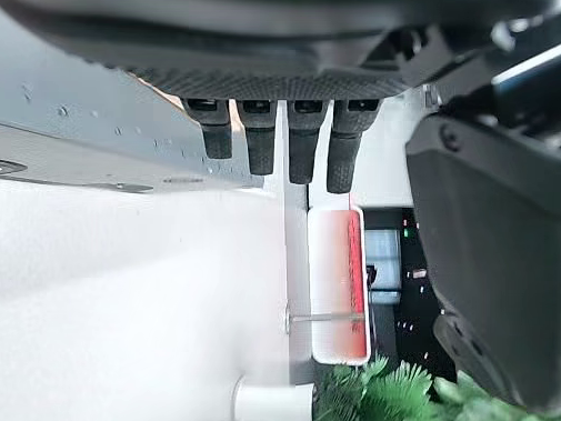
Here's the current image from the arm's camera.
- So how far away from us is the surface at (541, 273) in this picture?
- 0.060 meters
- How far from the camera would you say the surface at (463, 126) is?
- 0.060 meters
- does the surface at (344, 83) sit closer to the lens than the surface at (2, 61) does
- yes
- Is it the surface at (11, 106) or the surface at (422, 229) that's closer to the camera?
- the surface at (422, 229)
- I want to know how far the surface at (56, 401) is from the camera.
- 0.827 meters
